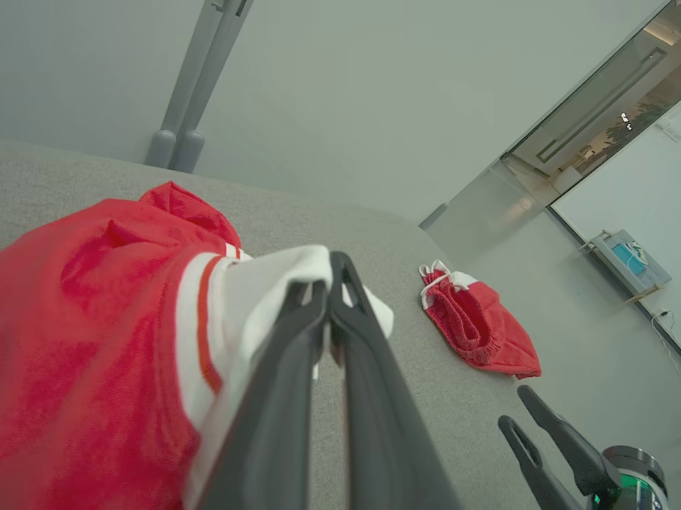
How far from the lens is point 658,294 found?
9.119 ft

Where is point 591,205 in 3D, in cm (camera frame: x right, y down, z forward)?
(214.1, -43.1, 308.9)

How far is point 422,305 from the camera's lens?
1.495 ft

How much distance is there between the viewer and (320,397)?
0.862 ft

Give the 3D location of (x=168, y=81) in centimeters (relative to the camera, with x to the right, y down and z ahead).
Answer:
(-26.9, -27.3, 51.0)

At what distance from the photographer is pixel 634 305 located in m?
2.902

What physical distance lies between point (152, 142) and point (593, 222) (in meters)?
3.514

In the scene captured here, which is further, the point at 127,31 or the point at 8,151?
the point at 127,31

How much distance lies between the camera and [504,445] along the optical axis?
392mm

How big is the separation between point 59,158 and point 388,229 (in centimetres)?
42.2

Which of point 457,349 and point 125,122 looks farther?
point 125,122

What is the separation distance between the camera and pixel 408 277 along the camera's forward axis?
0.484m

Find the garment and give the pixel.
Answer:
(70, 341)

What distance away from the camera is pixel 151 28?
45.3cm

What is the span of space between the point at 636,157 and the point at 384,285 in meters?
3.437

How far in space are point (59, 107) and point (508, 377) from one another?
761mm

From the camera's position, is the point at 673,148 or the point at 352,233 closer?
the point at 352,233

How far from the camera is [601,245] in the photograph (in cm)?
299.8
